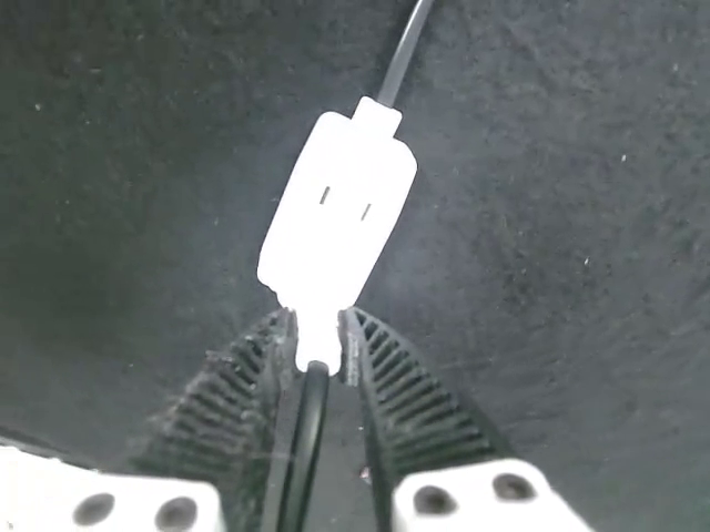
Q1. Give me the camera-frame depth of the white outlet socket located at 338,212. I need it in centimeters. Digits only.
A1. 13.5

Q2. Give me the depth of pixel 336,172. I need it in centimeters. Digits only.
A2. 13.5

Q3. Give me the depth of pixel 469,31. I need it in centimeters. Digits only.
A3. 13.3

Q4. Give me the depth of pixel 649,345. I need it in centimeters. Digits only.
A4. 17.6

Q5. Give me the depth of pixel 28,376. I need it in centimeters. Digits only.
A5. 17.1

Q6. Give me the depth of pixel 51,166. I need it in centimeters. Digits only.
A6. 14.3

